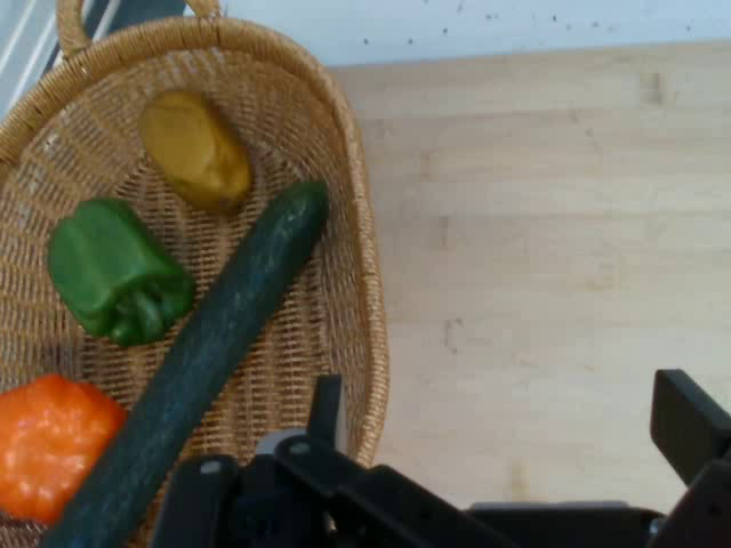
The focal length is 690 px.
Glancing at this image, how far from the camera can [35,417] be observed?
0.377 m

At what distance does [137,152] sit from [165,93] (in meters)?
0.068

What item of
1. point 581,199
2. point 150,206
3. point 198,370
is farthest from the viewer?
point 150,206

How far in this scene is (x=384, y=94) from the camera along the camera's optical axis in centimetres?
48.5

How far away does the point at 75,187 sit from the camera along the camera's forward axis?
48.6 cm

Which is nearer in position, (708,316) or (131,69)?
(708,316)

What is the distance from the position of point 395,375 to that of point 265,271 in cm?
10.2

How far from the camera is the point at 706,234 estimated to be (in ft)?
1.335

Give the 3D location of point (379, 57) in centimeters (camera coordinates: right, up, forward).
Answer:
(1.0, 16.0, 51.3)

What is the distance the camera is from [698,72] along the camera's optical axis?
441mm

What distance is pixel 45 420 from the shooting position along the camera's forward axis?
37.7cm

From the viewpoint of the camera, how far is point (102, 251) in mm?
406

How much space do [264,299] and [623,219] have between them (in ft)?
0.725

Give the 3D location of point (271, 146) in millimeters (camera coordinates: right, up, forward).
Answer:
(-66, 88, 478)

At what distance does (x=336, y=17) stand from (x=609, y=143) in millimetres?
231

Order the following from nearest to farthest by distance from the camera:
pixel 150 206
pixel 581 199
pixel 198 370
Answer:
pixel 198 370
pixel 581 199
pixel 150 206

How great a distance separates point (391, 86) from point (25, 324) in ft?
0.960

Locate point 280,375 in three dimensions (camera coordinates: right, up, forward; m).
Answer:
(-0.053, -0.063, 0.428)

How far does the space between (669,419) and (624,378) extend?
24.8 centimetres

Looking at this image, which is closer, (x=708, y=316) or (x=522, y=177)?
(x=708, y=316)

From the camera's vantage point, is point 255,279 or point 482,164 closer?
point 255,279

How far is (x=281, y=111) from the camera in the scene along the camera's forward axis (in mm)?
467

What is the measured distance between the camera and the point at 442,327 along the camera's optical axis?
1.396ft
